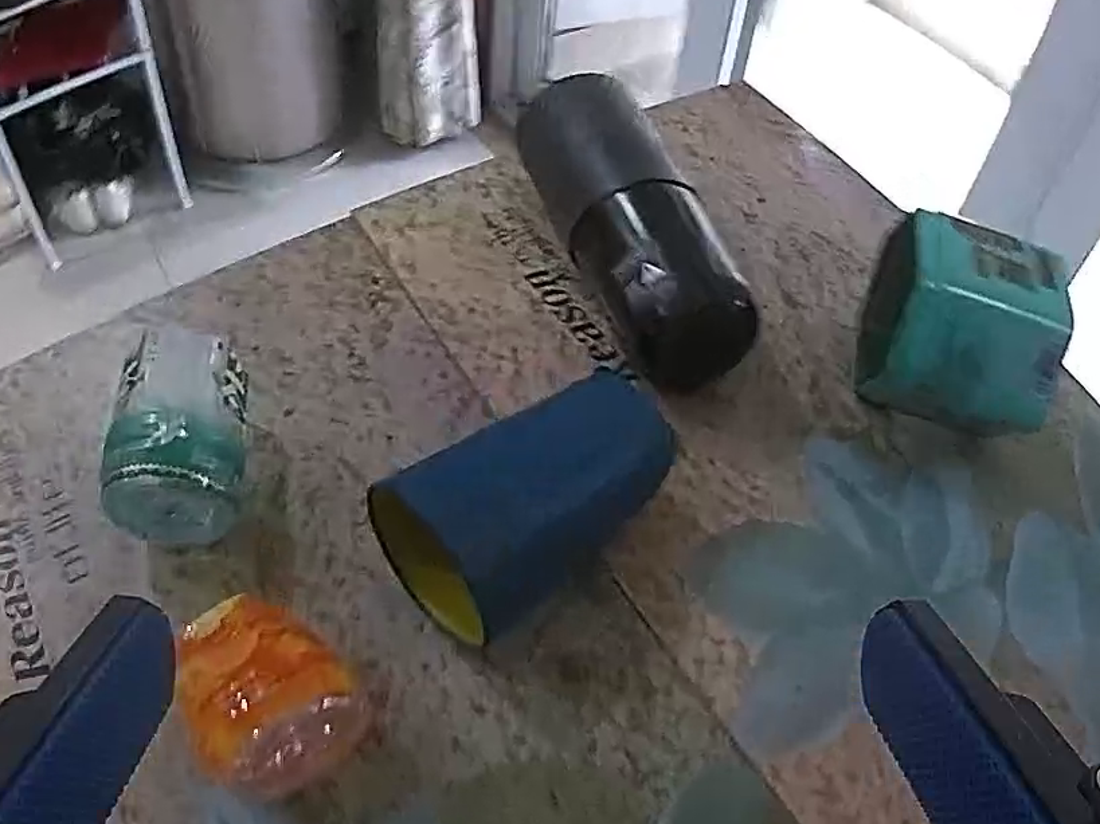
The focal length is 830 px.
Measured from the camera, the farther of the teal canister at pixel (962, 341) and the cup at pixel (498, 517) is the teal canister.
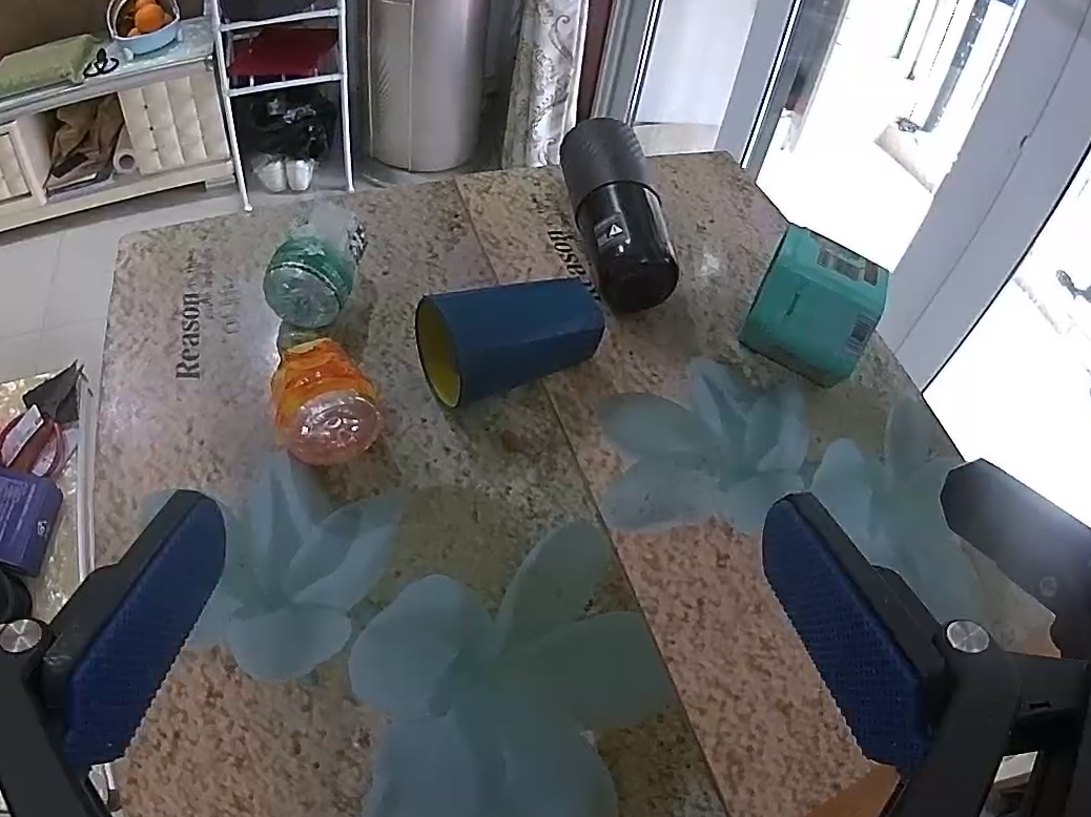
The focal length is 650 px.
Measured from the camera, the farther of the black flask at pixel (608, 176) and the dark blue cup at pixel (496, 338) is the black flask.
